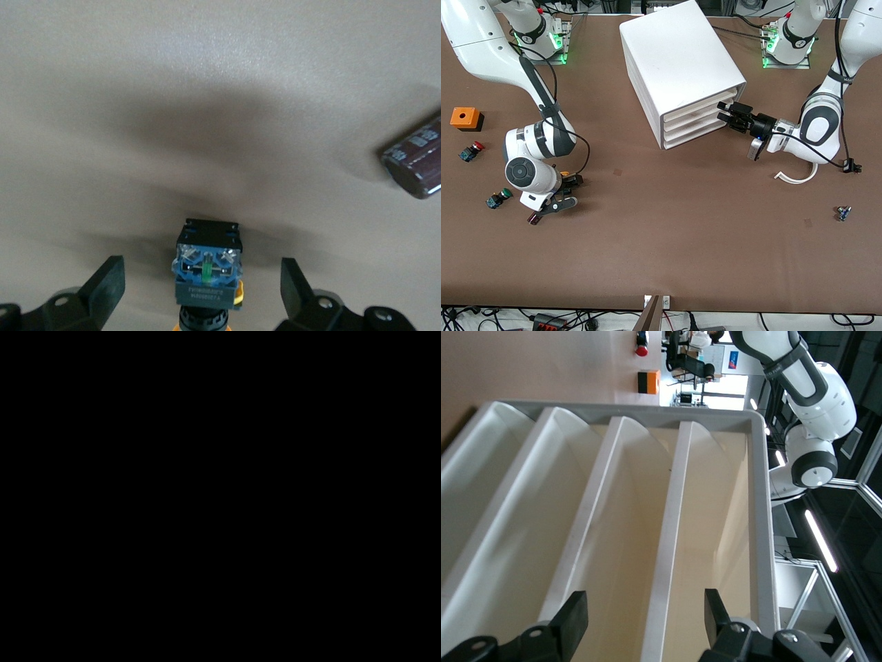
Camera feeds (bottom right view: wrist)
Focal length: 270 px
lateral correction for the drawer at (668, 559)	right
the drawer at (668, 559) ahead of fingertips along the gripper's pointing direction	2cm
